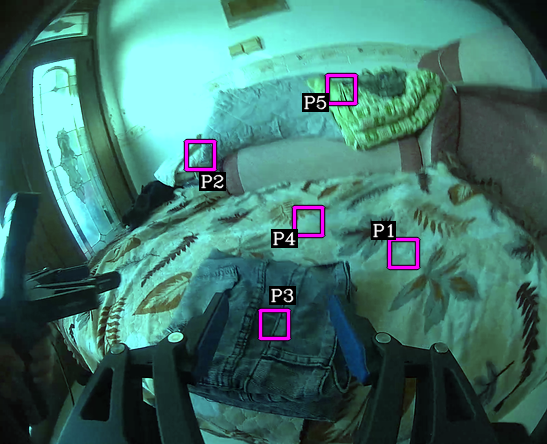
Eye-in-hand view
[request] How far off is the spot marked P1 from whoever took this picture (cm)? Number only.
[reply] 30.5
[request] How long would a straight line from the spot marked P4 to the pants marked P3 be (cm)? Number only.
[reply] 29.9
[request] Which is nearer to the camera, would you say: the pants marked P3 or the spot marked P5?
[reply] pants marked P3
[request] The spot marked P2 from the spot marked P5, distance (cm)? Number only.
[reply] 65.8
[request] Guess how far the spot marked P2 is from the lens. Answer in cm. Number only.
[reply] 85.7
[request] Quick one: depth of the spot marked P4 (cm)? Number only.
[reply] 47.3
